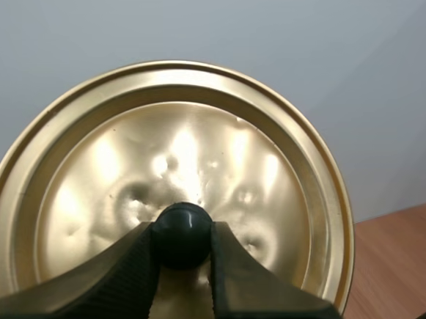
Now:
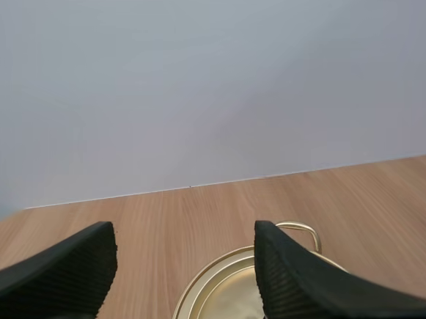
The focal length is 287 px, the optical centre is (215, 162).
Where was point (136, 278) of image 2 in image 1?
out of view
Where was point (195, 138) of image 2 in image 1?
hidden
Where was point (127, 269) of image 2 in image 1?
out of view
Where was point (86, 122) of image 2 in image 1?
hidden
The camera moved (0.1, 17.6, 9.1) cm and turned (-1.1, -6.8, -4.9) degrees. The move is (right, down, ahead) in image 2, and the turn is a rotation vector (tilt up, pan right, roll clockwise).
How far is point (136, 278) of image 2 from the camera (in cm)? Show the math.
Match in image 1: out of view, so can't triangulate
Estimated depth ~ 35.8 cm
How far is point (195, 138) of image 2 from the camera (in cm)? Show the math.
Match in image 1: hidden, so can't triangulate
Estimated depth ~ 47.2 cm
